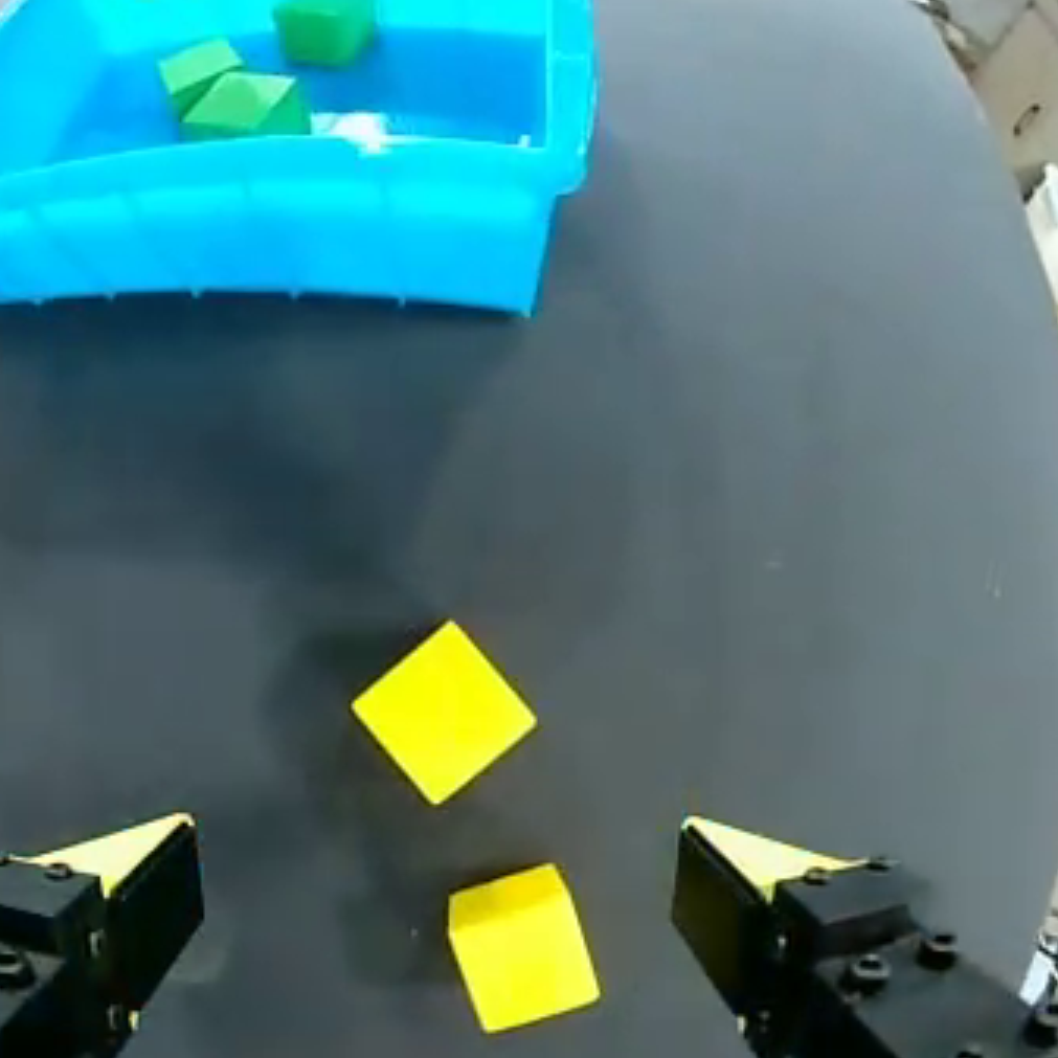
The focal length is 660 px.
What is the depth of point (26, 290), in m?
0.19
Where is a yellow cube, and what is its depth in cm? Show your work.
Position in the image: (444, 714)
Endpoints: (401, 663), (487, 764)
Size in the image = √((487 - 401)² + (764 - 663)²) = 133 px
Actual size ≈ 2.9 cm
Distance from the camera = focal length × actual size / size in the image = 660 × 2.9 / 133 = 14.4 cm
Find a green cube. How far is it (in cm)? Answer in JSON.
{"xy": [199, 64], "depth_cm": 17.2}
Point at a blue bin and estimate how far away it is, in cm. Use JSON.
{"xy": [45, 180], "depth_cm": 12.6}
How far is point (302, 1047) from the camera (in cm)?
16.1
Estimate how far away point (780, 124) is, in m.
0.20
